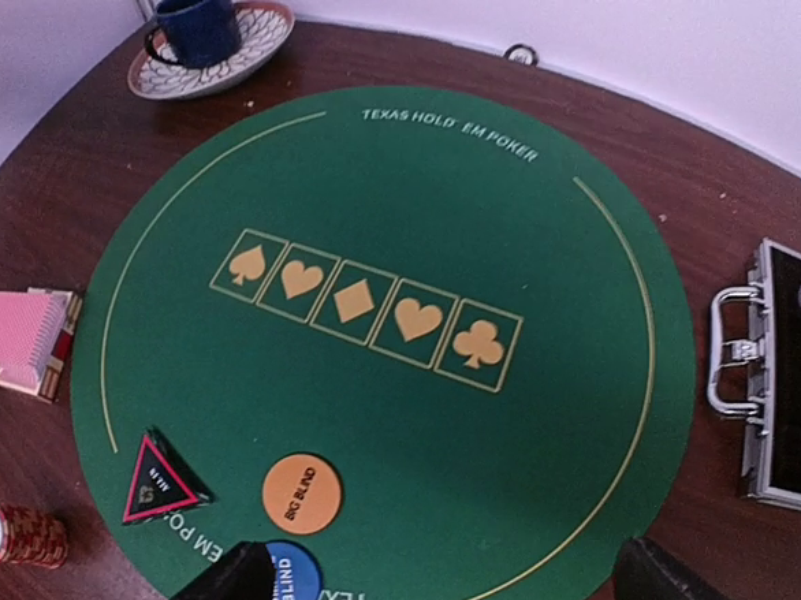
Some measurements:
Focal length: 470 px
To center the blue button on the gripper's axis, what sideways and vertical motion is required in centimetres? 8.4cm to the left; 14.4cm down
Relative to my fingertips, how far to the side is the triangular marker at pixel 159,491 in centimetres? 18.2cm to the left
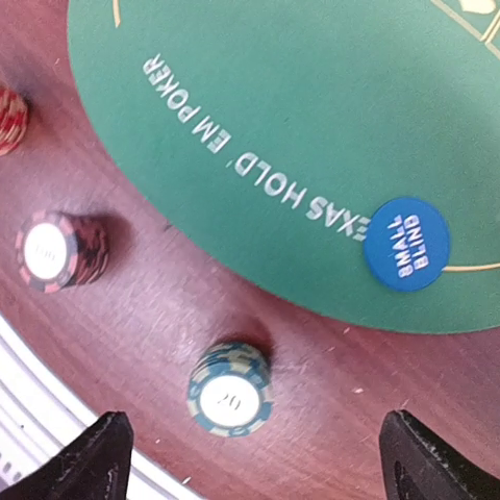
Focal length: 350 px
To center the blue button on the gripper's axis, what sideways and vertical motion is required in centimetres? 7.8cm to the right; 2.0cm up
